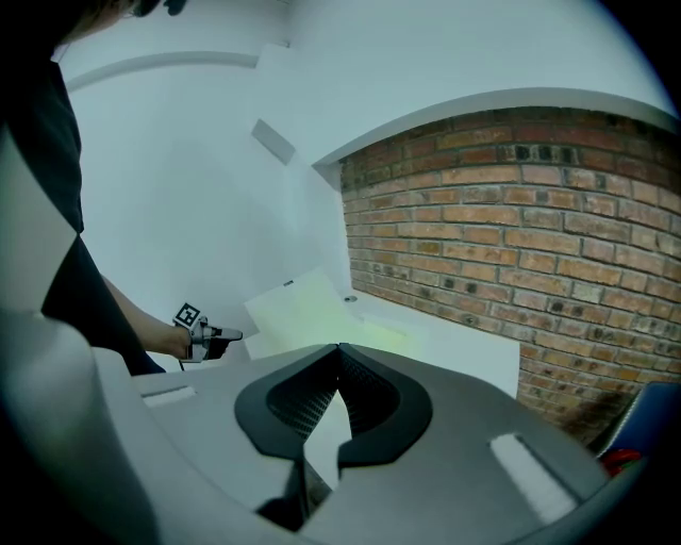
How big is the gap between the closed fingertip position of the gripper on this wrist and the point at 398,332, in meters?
0.497

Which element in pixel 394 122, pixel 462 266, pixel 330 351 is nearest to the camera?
pixel 330 351

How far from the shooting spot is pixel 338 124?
46.4 cm

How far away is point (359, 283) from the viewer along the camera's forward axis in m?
0.861

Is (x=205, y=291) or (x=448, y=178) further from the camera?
(x=205, y=291)

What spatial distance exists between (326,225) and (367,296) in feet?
1.358

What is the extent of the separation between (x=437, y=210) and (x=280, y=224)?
68.9 centimetres

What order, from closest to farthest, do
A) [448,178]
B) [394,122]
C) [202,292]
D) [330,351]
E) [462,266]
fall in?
[330,351]
[394,122]
[448,178]
[462,266]
[202,292]

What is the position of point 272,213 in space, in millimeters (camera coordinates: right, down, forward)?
(-332, -271, 733)

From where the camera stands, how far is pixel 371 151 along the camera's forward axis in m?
0.575

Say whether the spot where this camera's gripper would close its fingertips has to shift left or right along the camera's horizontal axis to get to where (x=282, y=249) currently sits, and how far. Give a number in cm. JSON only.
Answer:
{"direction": "left", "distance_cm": 28.9}

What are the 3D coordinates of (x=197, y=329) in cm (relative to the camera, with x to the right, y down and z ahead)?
(-36.9, 15.7, 31.9)

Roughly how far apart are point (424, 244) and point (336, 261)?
44.4 centimetres

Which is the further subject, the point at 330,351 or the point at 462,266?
the point at 462,266

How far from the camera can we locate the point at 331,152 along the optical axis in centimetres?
54.6

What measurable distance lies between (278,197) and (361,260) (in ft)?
1.709

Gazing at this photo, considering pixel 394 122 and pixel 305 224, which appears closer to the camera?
pixel 394 122

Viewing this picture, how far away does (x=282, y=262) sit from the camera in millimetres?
803

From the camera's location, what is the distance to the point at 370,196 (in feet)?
2.142

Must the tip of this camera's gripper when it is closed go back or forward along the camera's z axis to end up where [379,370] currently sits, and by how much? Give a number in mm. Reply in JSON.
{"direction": "back", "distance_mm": 34}

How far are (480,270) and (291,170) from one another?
0.894 meters

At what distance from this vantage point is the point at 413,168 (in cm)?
48.1

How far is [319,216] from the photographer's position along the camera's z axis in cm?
74.4

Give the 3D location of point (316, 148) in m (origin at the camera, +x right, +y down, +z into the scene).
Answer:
(-0.102, -0.508, 0.586)

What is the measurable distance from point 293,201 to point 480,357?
972mm

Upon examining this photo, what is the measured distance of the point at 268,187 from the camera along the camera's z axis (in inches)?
27.45

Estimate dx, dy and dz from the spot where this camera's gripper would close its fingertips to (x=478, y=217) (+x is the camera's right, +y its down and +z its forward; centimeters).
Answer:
(41.4, -20.4, 27.3)
